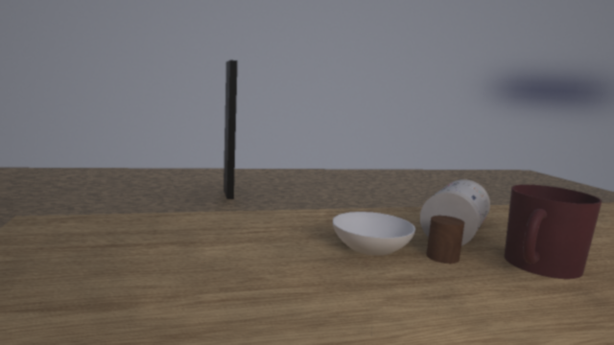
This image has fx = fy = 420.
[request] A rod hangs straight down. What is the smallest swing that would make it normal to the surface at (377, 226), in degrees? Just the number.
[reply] 51
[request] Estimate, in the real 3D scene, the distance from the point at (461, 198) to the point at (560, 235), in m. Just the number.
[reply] 0.099
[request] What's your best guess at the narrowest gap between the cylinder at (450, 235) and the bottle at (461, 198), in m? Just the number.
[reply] 0.017
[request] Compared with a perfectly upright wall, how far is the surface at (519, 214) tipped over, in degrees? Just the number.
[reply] 2
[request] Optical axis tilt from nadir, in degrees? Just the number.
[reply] 79
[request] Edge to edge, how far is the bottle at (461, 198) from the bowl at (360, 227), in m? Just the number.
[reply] 0.020
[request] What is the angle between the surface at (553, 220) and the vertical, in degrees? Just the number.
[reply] 2
